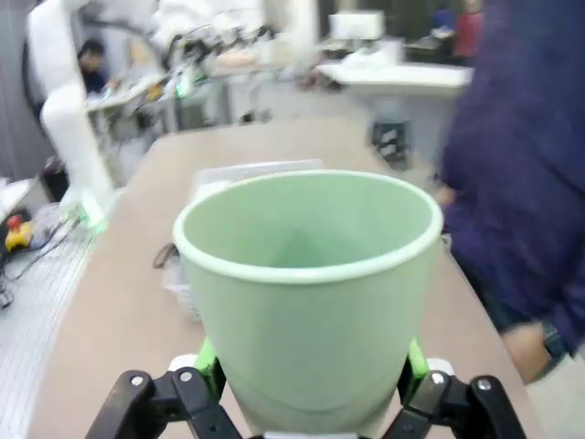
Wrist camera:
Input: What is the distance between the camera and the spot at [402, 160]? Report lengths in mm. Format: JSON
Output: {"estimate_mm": 2434}
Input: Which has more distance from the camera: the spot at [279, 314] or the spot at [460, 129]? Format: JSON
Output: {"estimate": "spot at [460, 129]"}
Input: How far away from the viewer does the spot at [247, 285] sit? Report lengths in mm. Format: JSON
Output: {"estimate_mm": 68}
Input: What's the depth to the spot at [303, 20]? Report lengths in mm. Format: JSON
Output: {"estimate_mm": 5148}
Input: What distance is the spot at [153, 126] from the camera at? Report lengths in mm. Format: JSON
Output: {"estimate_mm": 2232}
